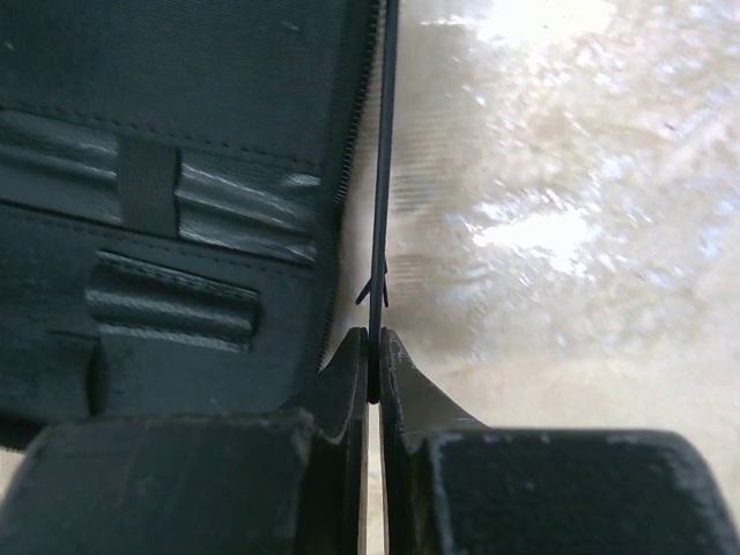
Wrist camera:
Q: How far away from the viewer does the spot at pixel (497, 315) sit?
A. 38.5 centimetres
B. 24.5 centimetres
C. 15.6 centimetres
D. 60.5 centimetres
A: C
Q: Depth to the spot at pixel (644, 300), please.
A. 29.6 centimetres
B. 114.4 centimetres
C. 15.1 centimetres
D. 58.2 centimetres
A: C
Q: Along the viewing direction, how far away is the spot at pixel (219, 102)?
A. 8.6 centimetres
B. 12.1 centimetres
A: B
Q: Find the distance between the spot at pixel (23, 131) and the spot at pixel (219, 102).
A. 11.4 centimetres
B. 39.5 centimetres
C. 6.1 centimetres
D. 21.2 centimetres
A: C
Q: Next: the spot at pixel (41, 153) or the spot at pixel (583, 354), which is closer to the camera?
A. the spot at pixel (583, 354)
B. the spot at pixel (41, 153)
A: B
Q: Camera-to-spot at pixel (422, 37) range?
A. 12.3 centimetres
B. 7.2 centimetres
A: A
